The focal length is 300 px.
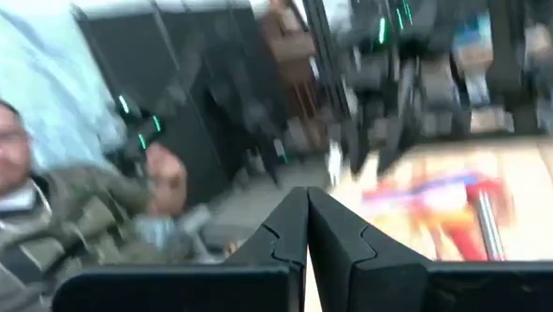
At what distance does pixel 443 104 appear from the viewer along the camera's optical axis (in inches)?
13.85

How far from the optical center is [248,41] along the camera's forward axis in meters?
2.94

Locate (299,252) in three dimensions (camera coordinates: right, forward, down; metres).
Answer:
(0.005, 0.064, 0.020)

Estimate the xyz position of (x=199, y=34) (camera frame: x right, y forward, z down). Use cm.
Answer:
(-63.8, 253.7, -101.5)

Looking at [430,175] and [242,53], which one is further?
[242,53]

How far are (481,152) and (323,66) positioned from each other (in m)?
0.38

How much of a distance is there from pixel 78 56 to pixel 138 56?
402 millimetres

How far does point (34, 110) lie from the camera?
1649 millimetres

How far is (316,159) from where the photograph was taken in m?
0.85

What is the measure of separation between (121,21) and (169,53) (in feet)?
1.24

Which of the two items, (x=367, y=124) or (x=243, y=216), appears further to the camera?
(x=243, y=216)

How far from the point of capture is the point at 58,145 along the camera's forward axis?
1.72 metres

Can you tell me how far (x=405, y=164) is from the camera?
65.2cm

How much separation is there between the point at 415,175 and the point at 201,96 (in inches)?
94.18

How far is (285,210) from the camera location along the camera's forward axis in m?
0.09

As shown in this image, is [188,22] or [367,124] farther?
[188,22]

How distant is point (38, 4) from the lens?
1721mm
